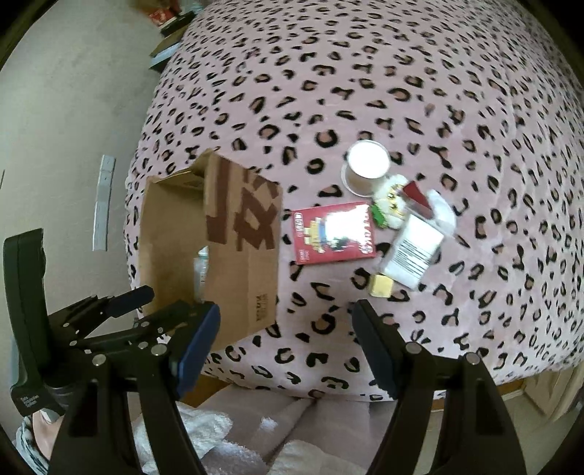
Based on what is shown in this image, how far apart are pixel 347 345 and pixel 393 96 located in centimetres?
42.2

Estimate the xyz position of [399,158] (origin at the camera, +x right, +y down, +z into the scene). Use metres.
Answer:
(0.168, -0.134, 0.300)

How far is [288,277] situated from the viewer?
35.1cm

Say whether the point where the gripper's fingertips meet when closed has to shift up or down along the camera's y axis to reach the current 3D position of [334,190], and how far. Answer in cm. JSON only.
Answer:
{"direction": "up", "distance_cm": 11.7}

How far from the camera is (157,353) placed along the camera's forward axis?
2.59 inches

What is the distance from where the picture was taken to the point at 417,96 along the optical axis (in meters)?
0.277

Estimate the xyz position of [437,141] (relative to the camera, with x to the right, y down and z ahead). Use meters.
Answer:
(0.233, -0.163, 0.270)

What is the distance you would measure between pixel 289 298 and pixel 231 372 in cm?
20.8

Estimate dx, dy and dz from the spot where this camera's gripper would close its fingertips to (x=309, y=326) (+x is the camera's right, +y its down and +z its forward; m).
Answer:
(0.029, 0.093, 0.211)

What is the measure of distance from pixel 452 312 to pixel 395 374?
274 millimetres

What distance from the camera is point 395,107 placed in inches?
11.64

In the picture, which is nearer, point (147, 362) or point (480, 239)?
point (147, 362)

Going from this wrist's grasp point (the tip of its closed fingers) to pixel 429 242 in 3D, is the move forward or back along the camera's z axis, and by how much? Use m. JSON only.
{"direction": "forward", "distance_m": 0.131}

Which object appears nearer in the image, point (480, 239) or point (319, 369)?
point (480, 239)

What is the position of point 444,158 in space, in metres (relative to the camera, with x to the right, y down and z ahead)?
(0.236, -0.131, 0.265)

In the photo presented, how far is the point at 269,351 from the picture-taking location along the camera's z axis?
1.183 ft

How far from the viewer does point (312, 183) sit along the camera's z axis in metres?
0.334

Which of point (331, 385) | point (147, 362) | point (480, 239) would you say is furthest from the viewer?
point (331, 385)

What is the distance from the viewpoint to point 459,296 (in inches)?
9.81

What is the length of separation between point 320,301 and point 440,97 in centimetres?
40.9

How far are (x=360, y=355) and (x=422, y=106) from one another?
0.424 m

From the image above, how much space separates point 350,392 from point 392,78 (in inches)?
22.02

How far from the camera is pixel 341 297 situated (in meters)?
0.324

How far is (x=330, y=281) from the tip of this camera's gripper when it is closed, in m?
0.208

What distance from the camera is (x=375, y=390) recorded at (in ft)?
0.968

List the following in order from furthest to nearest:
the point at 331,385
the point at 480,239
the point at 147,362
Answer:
the point at 331,385 > the point at 480,239 > the point at 147,362
